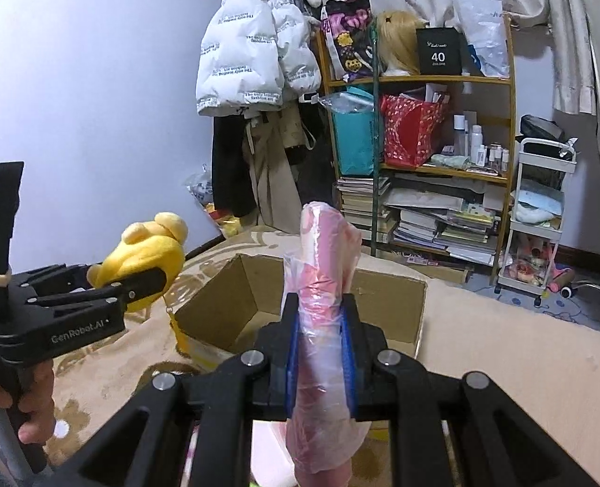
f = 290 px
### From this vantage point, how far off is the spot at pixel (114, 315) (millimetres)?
Its depth is about 136 millimetres.

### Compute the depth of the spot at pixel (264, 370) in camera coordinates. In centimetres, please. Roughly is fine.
It's about 7 centimetres away.

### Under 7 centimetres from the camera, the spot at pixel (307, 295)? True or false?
False.

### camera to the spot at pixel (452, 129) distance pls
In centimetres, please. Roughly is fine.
About 90 centimetres from the camera.

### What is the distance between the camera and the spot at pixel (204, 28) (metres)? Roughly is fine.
Roughly 1.07 metres.

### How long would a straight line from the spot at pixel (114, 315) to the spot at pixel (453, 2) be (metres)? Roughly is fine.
That's roughly 1.11 metres.

